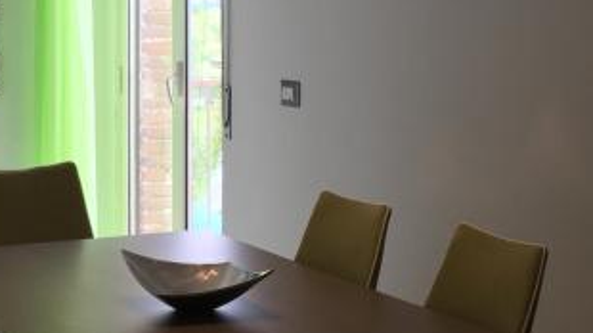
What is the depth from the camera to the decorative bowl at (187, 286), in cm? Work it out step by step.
Edge pixels: (121, 253), (272, 272)
Physical size across the view ~ 36.1 cm
Size in the image = sqrt((272 - 121)**2 + (272 - 253)**2) = 152 px
Focal length ~ 1420 px
Distance = focal length * physical size / size in the image = 1420 * 36.1 / 152 = 337.2 cm
